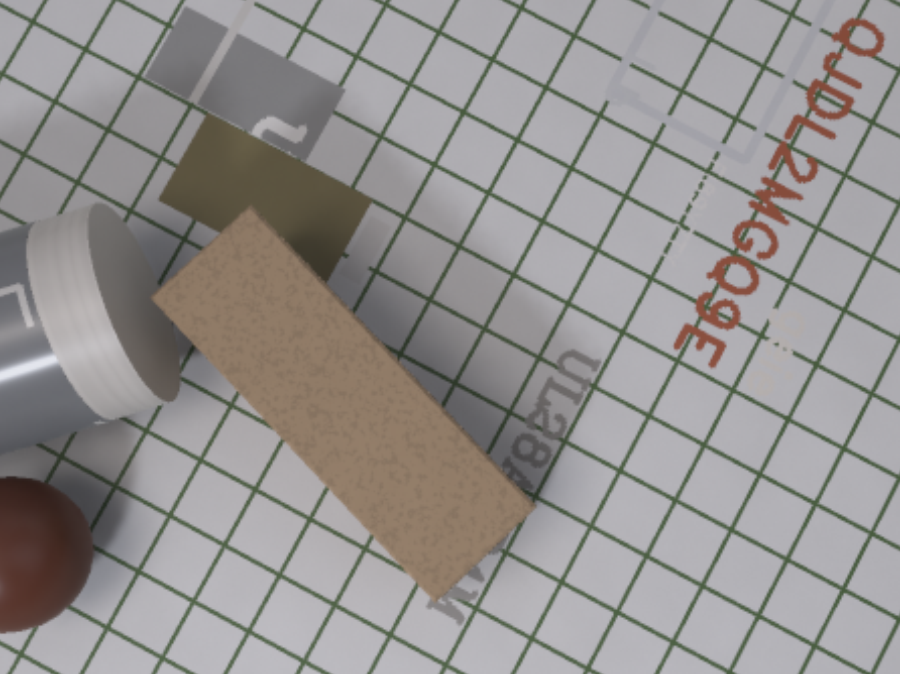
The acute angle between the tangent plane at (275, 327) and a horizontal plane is 0 deg.
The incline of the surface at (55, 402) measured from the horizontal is 55 deg.
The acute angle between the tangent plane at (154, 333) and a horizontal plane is 90 deg.
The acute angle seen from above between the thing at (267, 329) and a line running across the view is 47 deg.
